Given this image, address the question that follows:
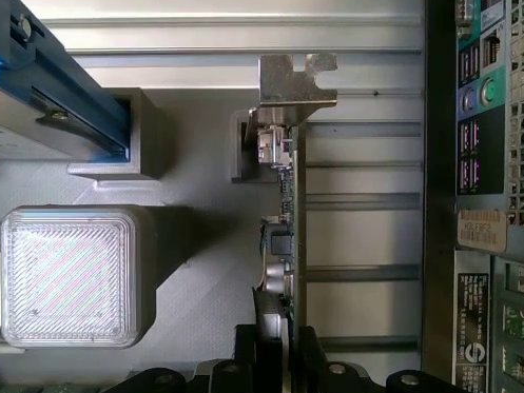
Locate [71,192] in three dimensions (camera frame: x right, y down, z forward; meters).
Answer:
(-0.102, -0.002, 0.217)

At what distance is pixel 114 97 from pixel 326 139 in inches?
4.47

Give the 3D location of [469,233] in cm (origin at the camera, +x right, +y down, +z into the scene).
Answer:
(9.9, 1.8, 20.2)

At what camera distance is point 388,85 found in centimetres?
23.4

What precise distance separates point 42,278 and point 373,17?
8.70 inches

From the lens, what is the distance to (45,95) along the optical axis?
0.360 ft

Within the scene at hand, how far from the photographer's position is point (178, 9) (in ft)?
0.76

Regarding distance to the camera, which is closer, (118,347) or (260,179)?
(118,347)

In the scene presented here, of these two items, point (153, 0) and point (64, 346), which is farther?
point (153, 0)

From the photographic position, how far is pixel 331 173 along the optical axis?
232 mm

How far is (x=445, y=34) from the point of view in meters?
0.22

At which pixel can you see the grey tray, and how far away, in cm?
(213, 279), 22.1 cm

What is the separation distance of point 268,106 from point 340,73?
4.80 inches

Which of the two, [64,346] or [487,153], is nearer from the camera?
[64,346]

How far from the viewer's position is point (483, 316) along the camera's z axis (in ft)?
0.70

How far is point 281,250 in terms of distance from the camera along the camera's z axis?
0.494 feet

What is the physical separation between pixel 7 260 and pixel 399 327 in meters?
0.21

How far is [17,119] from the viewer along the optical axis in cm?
12.8

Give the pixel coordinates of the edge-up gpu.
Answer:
[290, 218]
